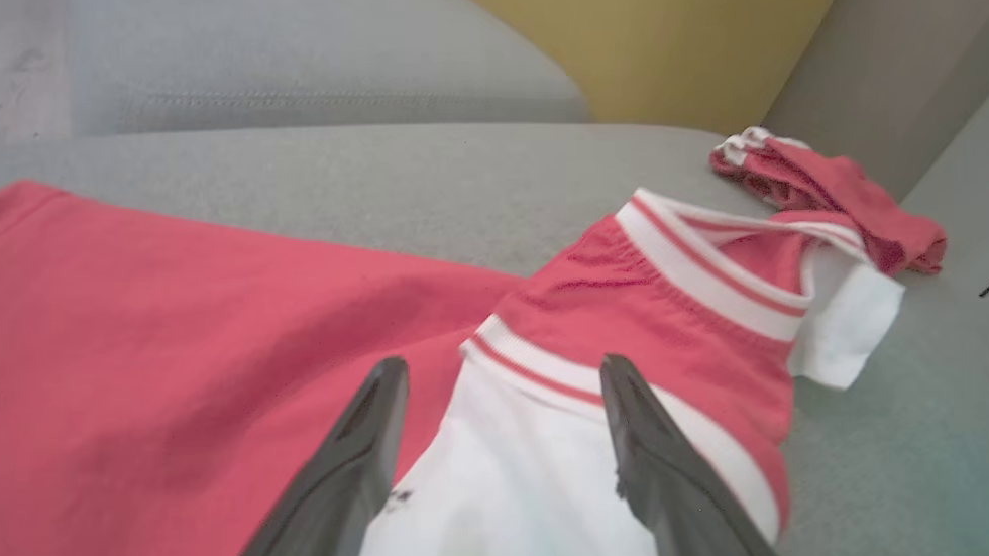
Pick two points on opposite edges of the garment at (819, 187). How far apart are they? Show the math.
Real size ≈ 19.0 cm
Edges: (733, 136), (942, 260)
Apparent size = sqrt((942 - 733)^2 + (260 - 136)^2) = 243 px
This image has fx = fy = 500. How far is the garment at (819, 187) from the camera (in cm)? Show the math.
Depth = focal length * real size / apparent size = 500 * 19.0 / 243 = 39.1 cm
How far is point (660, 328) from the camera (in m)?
0.17
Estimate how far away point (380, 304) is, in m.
0.18
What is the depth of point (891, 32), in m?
0.63
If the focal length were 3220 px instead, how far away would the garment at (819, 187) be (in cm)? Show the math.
Depth = focal length * real size / apparent size = 3220 * 19.0 / 243 = 251.8 cm
